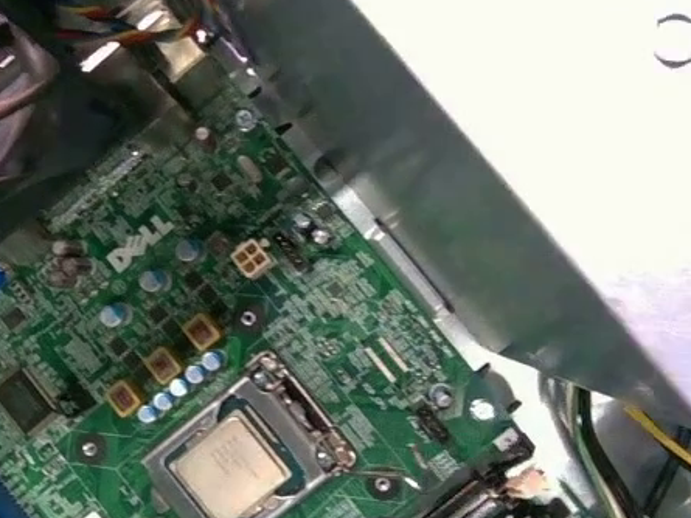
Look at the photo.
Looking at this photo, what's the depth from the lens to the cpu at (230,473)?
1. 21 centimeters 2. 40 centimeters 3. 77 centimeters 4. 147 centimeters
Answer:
1
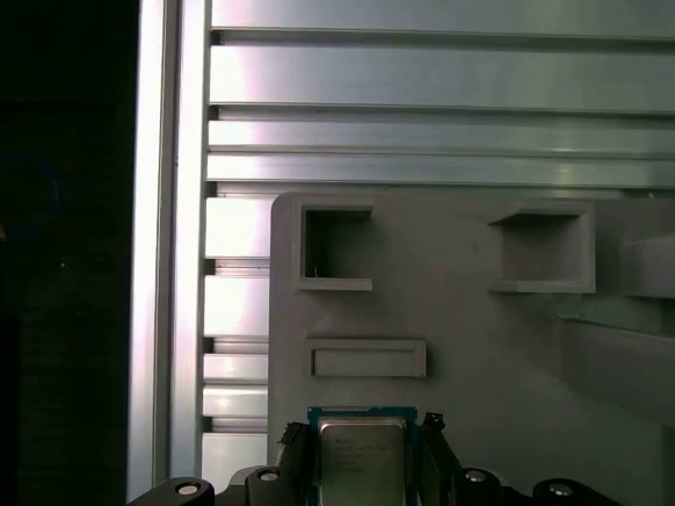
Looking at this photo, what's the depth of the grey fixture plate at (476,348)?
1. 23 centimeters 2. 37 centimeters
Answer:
1
